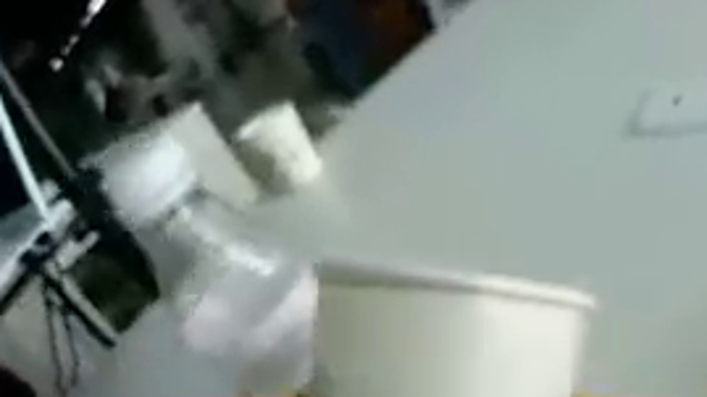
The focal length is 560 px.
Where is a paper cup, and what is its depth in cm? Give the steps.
Pixel: (277, 145)
Edges: (258, 113), (294, 186)
Span in pixels = √((294 − 258)² + (186 − 113)²) = 81 px
Physical span ≈ 9.3 cm
Distance = focal length × physical span / span in pixels = 560 × 9.3 / 81 = 64.3 cm
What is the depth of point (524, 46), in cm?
64.7
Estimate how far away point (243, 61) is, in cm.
468.5
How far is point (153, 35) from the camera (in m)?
4.315
